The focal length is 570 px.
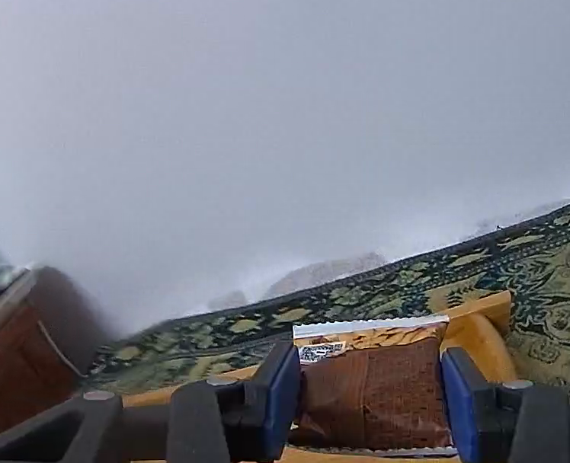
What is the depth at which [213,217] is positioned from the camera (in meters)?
0.618

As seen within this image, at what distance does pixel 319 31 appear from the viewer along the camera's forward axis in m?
0.500

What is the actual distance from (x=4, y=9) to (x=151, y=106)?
0.714 feet

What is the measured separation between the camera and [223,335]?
55.2 cm

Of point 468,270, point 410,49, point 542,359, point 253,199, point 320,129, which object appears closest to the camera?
point 542,359

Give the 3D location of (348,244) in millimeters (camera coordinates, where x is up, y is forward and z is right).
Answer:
(-14, 597, 67)

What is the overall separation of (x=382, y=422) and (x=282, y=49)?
0.449 m

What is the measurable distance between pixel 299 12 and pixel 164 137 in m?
0.194

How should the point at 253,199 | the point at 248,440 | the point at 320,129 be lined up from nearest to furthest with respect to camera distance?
the point at 248,440 < the point at 320,129 < the point at 253,199

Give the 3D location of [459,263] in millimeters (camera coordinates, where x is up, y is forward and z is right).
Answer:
(-29, 479, 151)

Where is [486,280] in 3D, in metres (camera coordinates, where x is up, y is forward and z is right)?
(-0.039, 0.426, 0.157)

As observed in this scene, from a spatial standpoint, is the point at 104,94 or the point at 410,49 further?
the point at 104,94

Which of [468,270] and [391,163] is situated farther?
[391,163]

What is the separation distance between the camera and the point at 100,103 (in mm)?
582

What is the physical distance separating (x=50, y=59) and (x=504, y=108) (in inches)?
18.73

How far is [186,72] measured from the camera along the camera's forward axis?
1.790 feet

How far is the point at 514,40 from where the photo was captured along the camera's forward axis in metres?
0.465

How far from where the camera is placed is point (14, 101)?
0.603 m

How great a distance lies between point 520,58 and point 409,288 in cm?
23.5

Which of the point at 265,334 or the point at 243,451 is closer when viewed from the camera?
the point at 243,451

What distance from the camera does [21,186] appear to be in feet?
2.157

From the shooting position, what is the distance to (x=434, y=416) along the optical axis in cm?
11.7

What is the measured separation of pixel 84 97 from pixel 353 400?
21.48 inches
